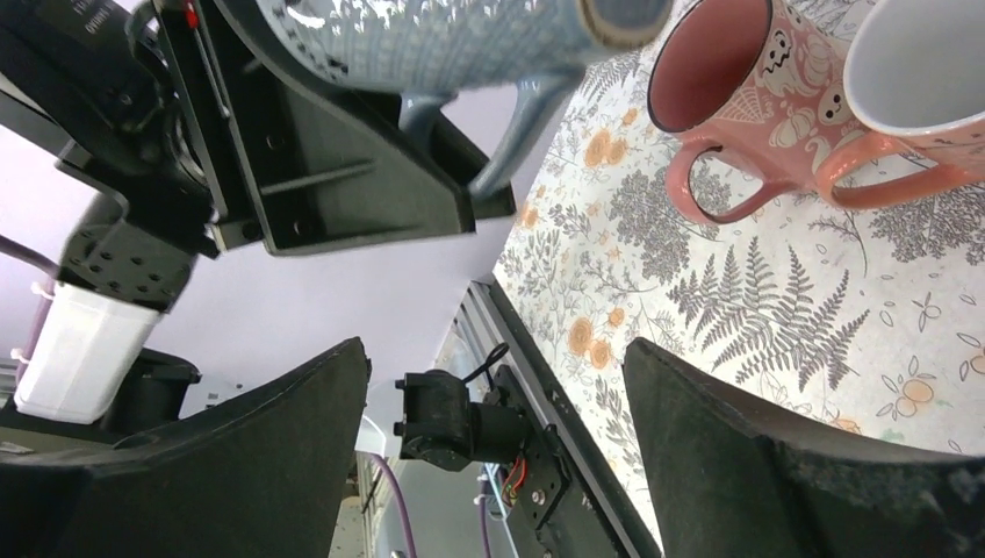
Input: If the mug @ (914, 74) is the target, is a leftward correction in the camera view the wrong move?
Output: Yes.
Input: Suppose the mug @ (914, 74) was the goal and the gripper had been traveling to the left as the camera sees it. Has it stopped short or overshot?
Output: Overshot.
